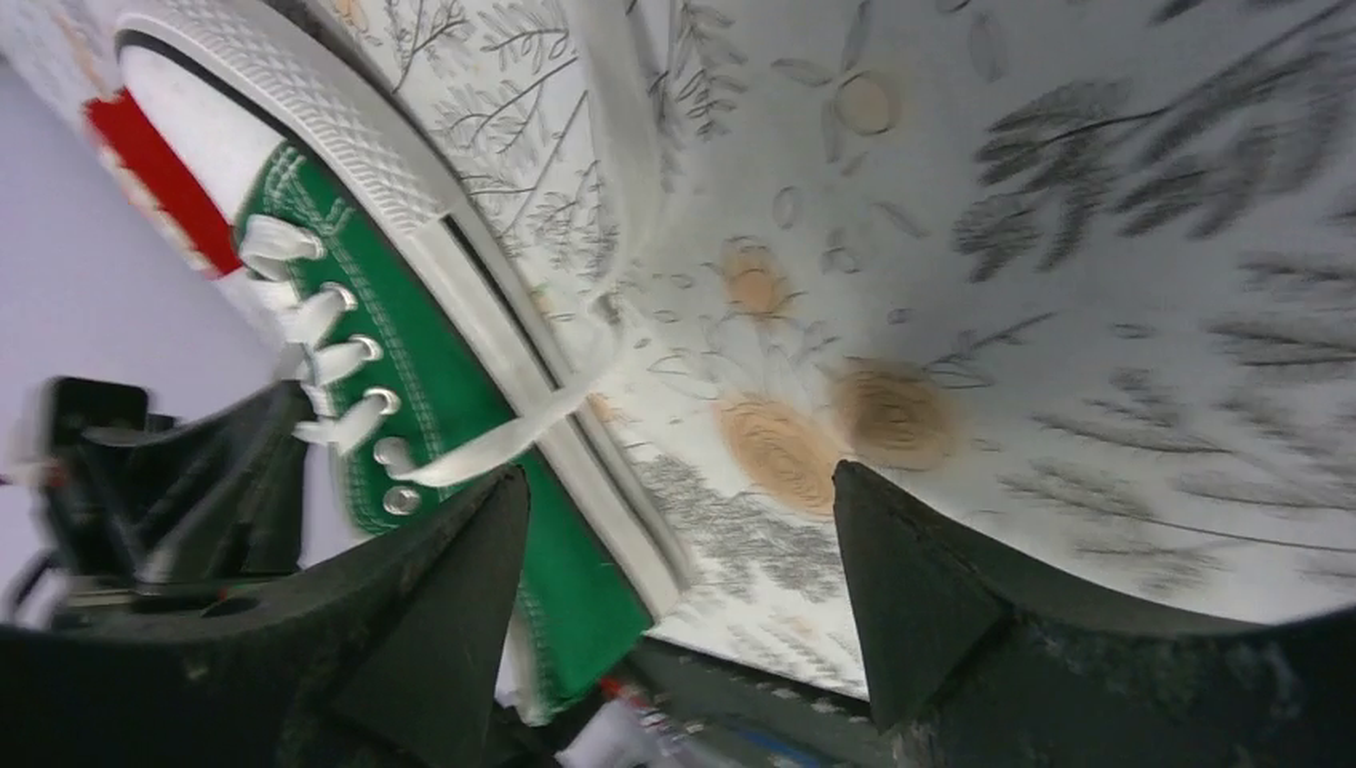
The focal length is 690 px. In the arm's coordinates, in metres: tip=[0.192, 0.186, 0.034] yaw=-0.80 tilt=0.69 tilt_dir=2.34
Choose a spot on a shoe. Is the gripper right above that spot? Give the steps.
Shoe: pixel (392, 292)
Where the gripper would land: (762, 394)
Error right in the picture ≈ -0.106 m
Error up in the picture ≈ -0.006 m (as if seen from straight overhead; perspective puts the point's pixel above the landing spot)
Picture right, in the arm's axes = (cos(yaw), sin(yaw)) = (cos(-0.80), sin(-0.80)) = (0.697, -0.717)
Picture up, in the arm's axes = (-sin(yaw), cos(yaw)) = (0.717, 0.697)
Move = error right * picture right + error up * picture up = -0.106 * (0.697, -0.717) + (-0.006) * (0.717, 0.697) = (-0.078, 0.072) m
Goal = tip + move = (0.192, 0.186) + (-0.078, 0.072) = (0.114, 0.258) m
Length of the move = sqrt((-0.078)^2 + 0.072^2) = 0.106 m
Lined up (within 0.02 m)? 0.106 >= 0.02, so no
